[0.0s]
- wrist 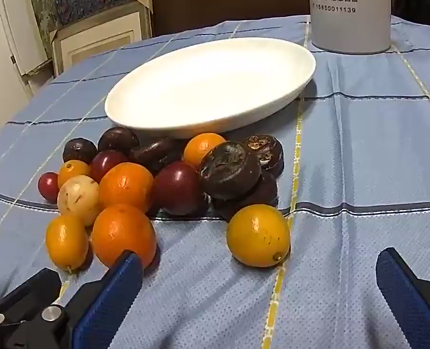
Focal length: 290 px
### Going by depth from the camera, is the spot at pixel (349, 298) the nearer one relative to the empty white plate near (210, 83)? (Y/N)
Y

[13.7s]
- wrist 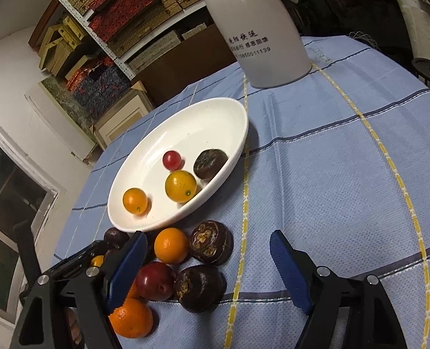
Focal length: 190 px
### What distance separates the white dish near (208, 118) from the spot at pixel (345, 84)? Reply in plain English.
About 23.9 cm.

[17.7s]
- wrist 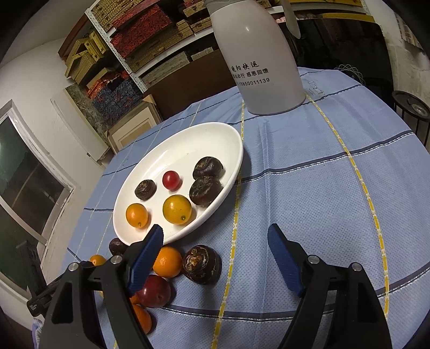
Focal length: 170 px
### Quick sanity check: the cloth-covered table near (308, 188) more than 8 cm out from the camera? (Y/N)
Y

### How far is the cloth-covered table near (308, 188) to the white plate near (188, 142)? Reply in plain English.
approx 25.3 cm

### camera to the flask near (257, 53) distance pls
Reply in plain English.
Roughly 20.9 cm.

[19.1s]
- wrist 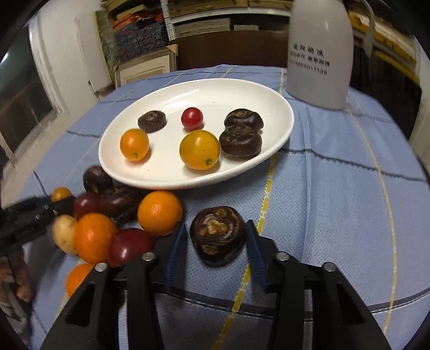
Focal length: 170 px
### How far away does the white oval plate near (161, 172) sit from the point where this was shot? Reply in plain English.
Maybe 16.5 cm.

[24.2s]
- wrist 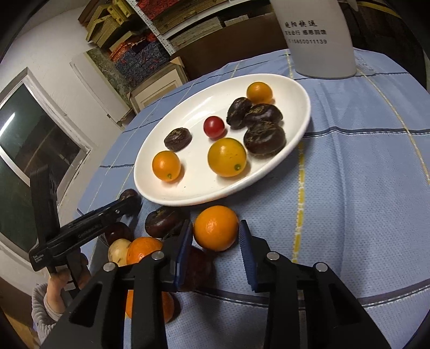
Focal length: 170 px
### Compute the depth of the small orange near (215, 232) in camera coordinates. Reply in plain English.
Around 11.3 cm.

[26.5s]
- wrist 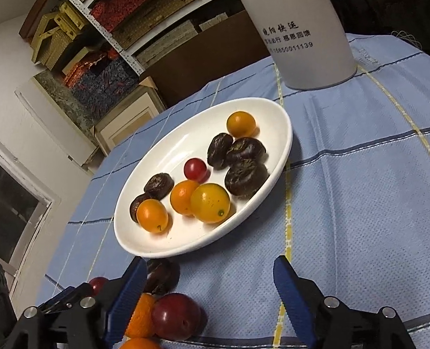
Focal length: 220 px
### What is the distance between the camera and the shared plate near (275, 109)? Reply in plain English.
About 24.6 cm from the camera.

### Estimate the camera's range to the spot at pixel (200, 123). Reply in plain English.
Close to 35.5 cm.

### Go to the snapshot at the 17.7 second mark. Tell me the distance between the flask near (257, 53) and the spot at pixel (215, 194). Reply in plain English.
approx 24.2 cm

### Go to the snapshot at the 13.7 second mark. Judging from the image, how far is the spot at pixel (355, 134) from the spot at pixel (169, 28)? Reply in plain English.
Around 123.4 cm, point to point.

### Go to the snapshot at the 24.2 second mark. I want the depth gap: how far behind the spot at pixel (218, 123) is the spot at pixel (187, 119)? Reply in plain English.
The spot at pixel (187, 119) is farther by 9.1 cm.

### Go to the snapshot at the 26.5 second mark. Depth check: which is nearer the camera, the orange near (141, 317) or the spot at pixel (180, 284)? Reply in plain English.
That's the orange near (141, 317).

